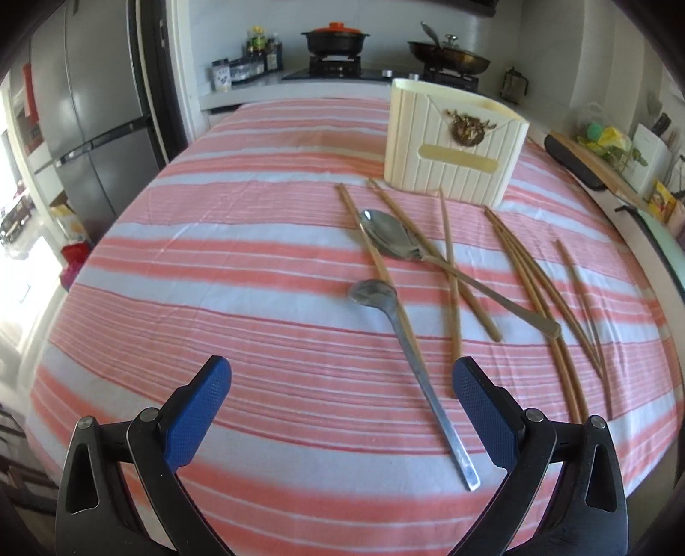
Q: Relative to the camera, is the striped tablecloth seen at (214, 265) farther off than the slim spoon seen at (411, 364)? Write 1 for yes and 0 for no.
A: 1
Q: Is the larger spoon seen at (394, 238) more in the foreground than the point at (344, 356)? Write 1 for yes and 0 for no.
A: 0
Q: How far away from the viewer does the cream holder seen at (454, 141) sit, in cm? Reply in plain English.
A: Estimated at 23.3 cm.
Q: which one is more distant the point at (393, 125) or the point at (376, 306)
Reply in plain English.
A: The point at (393, 125) lies farther out.
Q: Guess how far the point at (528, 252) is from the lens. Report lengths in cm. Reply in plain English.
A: 23.5 cm or so.
